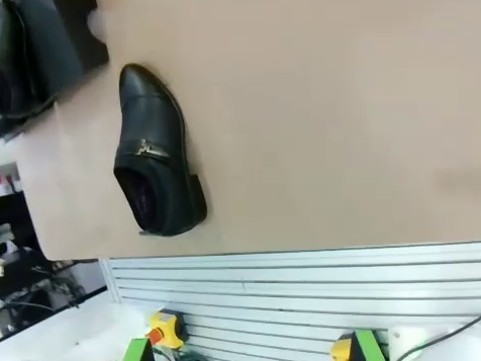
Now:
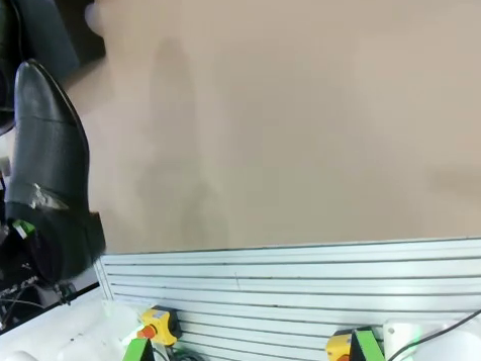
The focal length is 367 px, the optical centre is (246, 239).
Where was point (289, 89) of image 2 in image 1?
[290, 94]
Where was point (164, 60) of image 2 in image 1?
[166, 66]
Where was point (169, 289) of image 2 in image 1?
[176, 293]
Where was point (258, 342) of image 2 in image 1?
[264, 346]
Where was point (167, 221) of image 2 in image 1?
hidden
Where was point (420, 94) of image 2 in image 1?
[421, 97]
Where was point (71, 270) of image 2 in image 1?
moved
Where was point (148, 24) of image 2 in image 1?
[150, 30]
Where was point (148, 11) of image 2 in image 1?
[150, 17]
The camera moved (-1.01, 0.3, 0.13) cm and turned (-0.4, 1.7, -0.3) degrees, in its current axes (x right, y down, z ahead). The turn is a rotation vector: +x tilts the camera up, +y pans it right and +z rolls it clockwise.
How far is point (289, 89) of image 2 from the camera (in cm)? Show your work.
In image 1: (290, 94)
Lens distortion: too large to triangulate
Depth by eye ≈ 41.1 cm
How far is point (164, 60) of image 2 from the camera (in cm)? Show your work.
In image 1: (166, 66)
Lens distortion: too large to triangulate
Depth by eye ≈ 49.2 cm
